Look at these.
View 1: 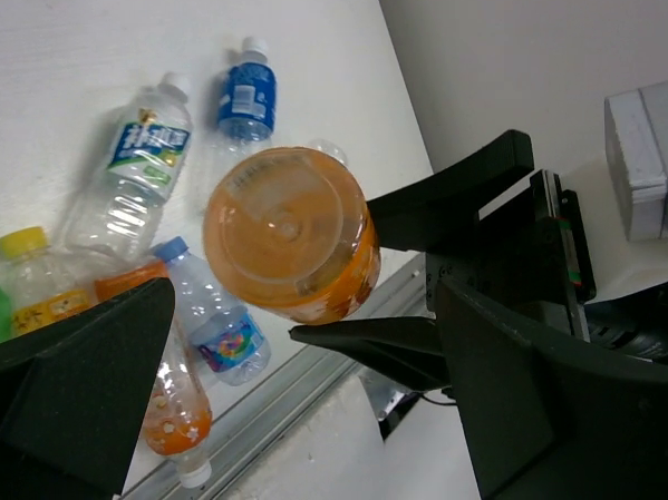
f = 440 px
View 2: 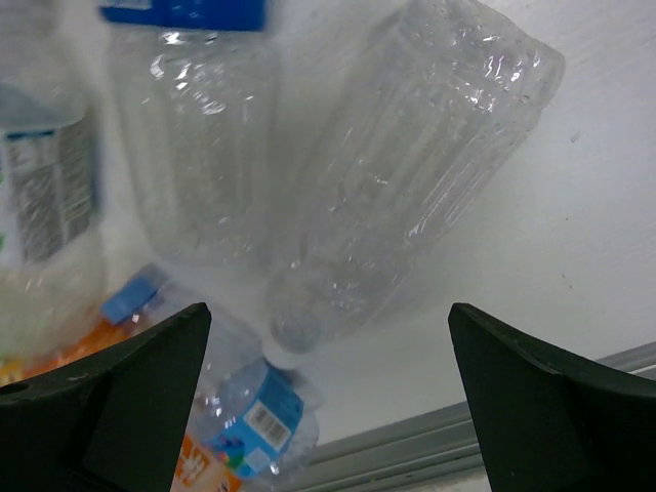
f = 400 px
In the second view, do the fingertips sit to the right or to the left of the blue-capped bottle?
right

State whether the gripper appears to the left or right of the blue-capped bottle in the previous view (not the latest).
right

